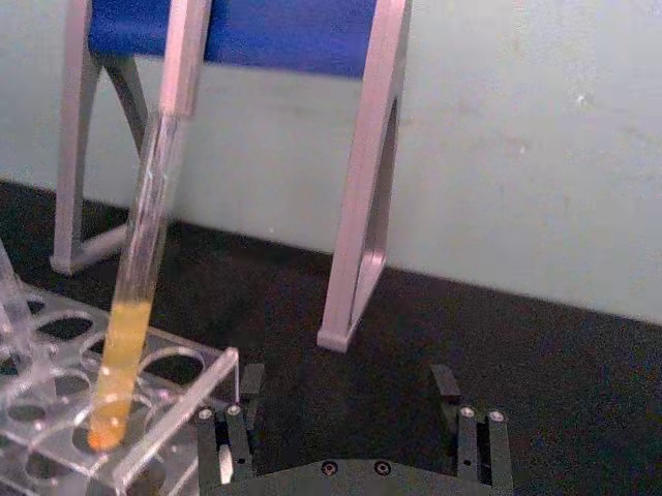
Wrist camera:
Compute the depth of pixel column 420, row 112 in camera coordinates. ~40.8 centimeters
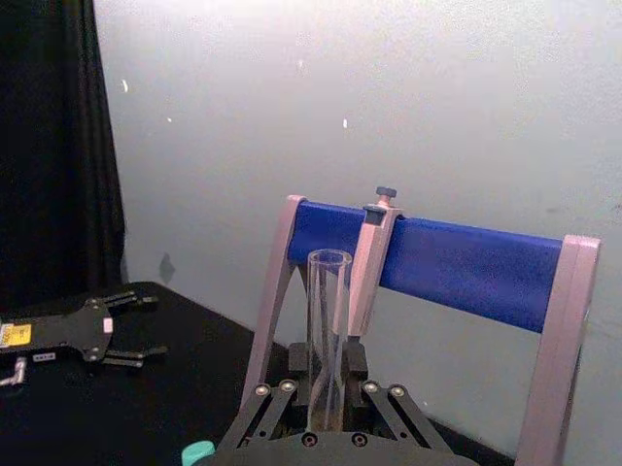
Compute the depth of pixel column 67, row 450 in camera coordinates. ~40.1 centimeters
